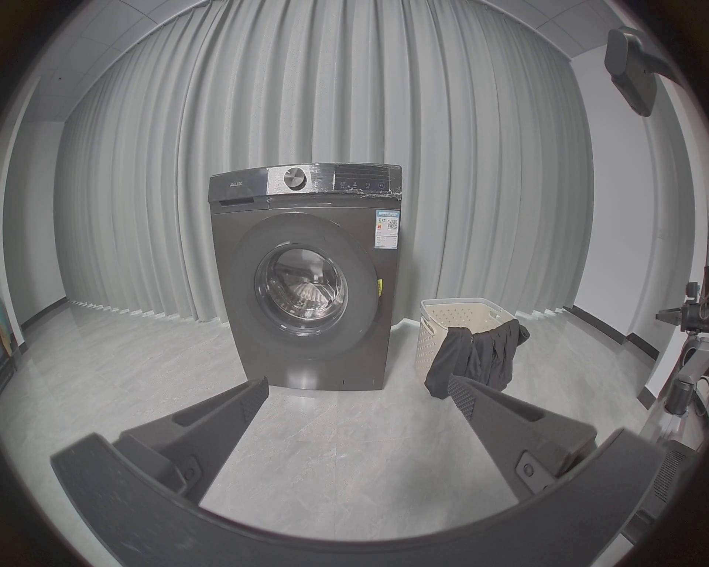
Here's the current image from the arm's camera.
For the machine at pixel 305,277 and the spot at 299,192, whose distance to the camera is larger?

machine at pixel 305,277

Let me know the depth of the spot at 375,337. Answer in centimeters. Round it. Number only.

65

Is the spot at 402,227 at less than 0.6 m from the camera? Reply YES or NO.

NO

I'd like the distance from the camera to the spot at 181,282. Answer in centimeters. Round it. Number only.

110

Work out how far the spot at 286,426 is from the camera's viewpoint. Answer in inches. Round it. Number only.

23

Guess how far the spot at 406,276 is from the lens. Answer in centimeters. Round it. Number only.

116

